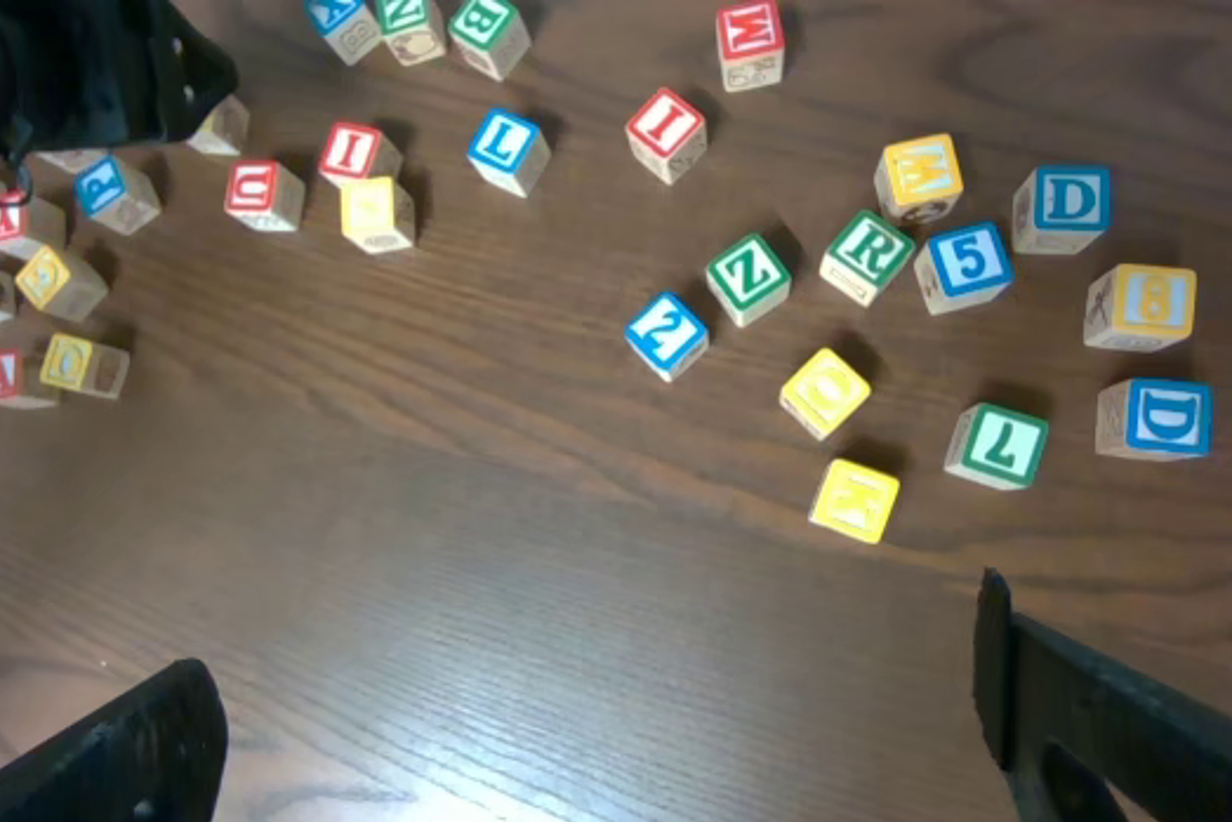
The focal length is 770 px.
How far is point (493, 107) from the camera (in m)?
0.41
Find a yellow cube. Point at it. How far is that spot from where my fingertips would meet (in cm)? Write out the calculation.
Where the fingertips would meet: pixel (572, 701), depth ≈ 9.5 cm
Yellow cube: pixel (856, 495), depth ≈ 34.2 cm
Forward = object depth − fingertip depth = 34.2 − 9.5 = 24.7 cm
Right of the fingertips ≈ 12.7 cm
Down from the fingertips ≈ -0.1 cm
Distance = √(forward² + right² + down²) = √(24.7² + 12.7² + (-0.1)²) = 27.8 cm
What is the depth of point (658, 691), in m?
0.38
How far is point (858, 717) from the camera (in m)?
0.36
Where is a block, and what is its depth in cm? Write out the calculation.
Location: (1138, 302)
Edge pixels: (1136, 349), (1144, 267)
Apparent span = √((1144 − 1136)² + (349 − 267)²) = 82 px
Physical span ≈ 3.6 cm
Depth = focal length × physical span / apparent span = 770 × 3.6 / 82 = 33.8 cm
